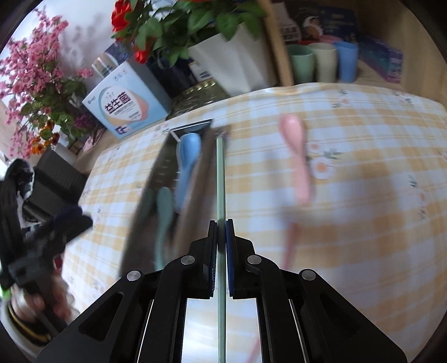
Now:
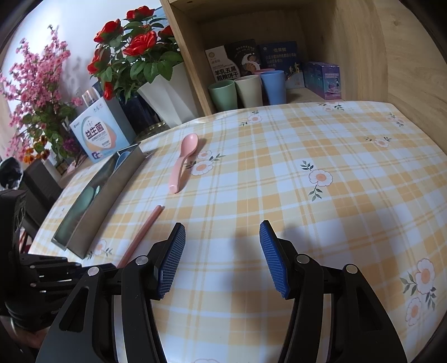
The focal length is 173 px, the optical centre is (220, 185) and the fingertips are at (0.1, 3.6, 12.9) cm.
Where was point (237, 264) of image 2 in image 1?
[381, 282]
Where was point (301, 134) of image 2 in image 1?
[396, 136]
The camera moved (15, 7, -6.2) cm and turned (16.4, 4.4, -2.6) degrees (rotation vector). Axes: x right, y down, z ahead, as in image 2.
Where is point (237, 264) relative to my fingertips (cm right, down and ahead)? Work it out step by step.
Match in image 1: (381, 282)
Lens distortion: too large to triangulate
Estimated depth ≈ 14.1 cm
Right of the camera ≈ 1.5 cm
Down from the camera ≈ 7.0 cm
Offset = (right, down, depth) - fingertips = (1.5, 7.0, 14.1) - (0.1, 3.6, 12.9) = (1.4, 3.4, 1.2) cm
Would closing now pinch that exact spot? no
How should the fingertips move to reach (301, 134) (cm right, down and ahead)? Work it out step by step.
Match in image 1: (396, 136)
Lens distortion: too large to triangulate
Estimated depth ≈ 26.3 cm
Right of the camera ≈ 13.8 cm
Down from the camera ≈ -8.8 cm
Offset = (right, down, depth) - fingertips = (13.8, -8.8, 26.3) - (0.1, 3.6, 12.9) = (13.7, -12.4, 13.4) cm
Would closing now pinch that exact spot? no
